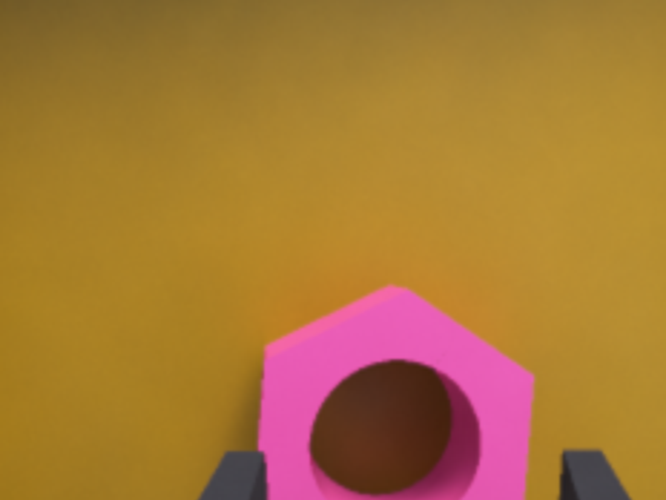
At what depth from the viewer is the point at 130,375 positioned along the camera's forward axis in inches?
5.63

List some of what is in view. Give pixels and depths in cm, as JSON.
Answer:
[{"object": "tray", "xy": [477, 96], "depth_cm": 14.7}, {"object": "nut", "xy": [443, 498], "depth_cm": 13.2}]

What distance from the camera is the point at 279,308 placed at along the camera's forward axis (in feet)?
0.475

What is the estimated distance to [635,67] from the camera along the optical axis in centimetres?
14.9

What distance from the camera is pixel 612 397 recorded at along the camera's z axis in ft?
0.487

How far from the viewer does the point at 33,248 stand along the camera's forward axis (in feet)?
0.466
